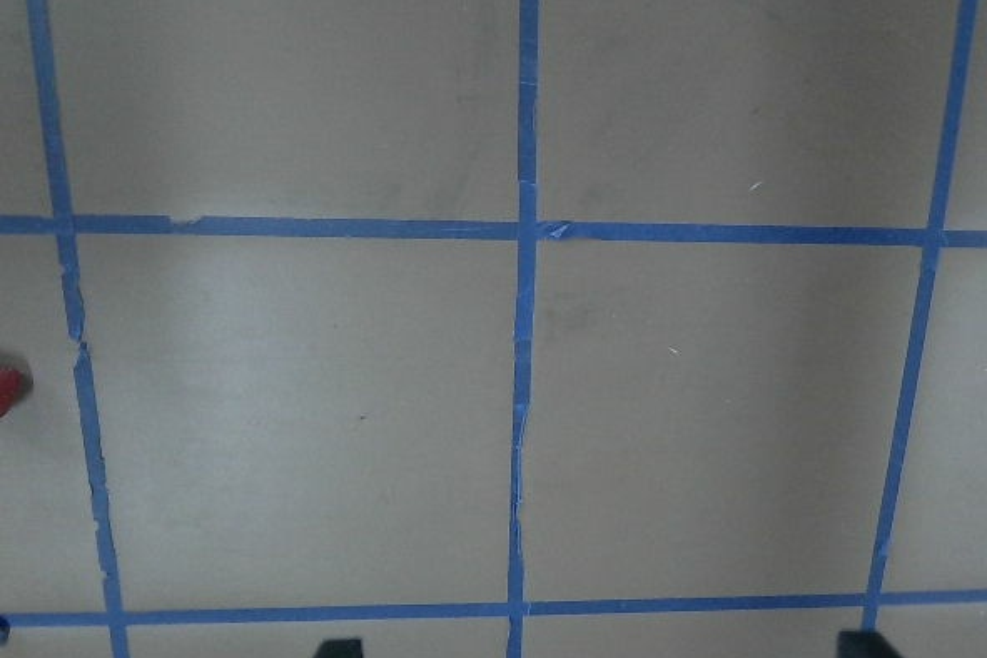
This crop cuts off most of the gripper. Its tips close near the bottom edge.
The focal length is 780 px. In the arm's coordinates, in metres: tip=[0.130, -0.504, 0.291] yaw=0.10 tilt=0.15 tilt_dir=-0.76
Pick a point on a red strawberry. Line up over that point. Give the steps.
Red strawberry: at (9, 378)
Spot straight below the gripper: (513, 366)
Offset right in the image ≈ -0.271 m
Offset up in the image ≈ 0.007 m
Image right, in the arm's axes = (cos(yaw), sin(yaw)) = (cos(0.10), sin(0.10)) = (0.995, 0.100)
Image up, in the arm's axes = (-sin(yaw), cos(yaw)) = (-0.100, 0.995)
Move = offset right × image right + offset up × image up = -0.271 × (0.995, 0.100) + 0.007 × (-0.100, 0.995) = (-0.270, -0.020) m
Target = tip + move = (0.130, -0.504) + (-0.270, -0.020) = (-0.140, -0.524) m
Distance to move = √((-0.270)² + (-0.020)²) = 0.271 m
Lined up already (within 0.02 m)? 0.271 ≥ 0.02, so no
